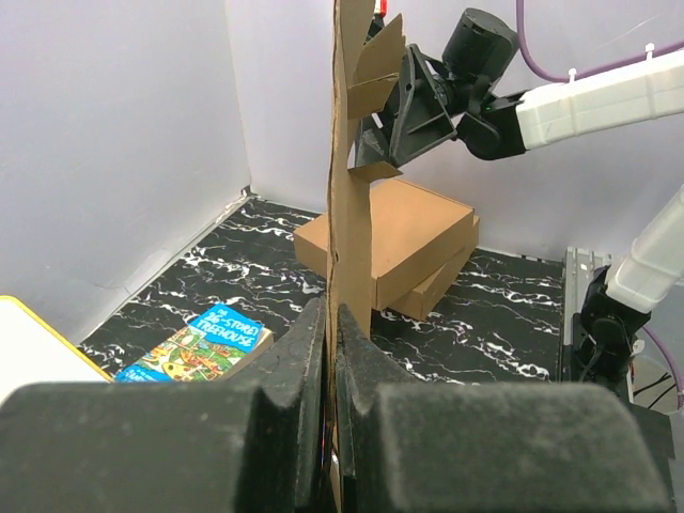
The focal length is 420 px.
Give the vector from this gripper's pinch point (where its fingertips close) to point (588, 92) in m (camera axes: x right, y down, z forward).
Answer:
(0.255, -0.185, 0.263)

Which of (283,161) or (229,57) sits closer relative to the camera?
(229,57)

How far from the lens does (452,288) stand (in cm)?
75.1

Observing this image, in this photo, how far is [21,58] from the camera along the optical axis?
553mm

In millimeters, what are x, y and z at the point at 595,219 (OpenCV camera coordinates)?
(486, -74, 770)

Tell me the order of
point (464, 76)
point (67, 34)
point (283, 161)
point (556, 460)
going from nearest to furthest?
point (556, 460) < point (464, 76) < point (67, 34) < point (283, 161)

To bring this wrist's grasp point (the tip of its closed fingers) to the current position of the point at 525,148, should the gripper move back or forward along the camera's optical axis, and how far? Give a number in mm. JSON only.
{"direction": "forward", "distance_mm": 323}

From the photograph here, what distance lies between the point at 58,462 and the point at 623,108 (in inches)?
19.96

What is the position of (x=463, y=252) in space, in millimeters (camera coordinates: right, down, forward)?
(237, -12, 768)

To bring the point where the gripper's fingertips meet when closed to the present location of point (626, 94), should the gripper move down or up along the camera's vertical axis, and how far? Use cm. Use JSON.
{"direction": "up", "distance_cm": 17.6}

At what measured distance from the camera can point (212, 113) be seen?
0.898 meters

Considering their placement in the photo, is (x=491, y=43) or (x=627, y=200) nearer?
(x=491, y=43)

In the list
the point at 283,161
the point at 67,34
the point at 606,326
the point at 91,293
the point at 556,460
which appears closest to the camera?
the point at 556,460

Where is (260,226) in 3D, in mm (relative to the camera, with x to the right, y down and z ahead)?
(-164, -74, 934)

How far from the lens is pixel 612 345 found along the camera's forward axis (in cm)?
53.2

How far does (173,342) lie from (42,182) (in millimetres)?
303

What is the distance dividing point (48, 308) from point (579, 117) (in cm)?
76.8

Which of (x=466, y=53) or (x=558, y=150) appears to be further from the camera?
(x=558, y=150)

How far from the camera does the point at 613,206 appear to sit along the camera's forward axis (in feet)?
2.442

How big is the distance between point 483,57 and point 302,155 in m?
0.576

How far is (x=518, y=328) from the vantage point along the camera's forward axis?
0.669m

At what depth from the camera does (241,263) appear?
82.7 centimetres

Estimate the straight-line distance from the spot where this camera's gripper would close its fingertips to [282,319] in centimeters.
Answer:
56.6

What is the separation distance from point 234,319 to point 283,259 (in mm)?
199

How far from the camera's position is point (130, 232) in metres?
0.767

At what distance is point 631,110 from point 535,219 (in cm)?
43.5

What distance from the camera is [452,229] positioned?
0.696 meters
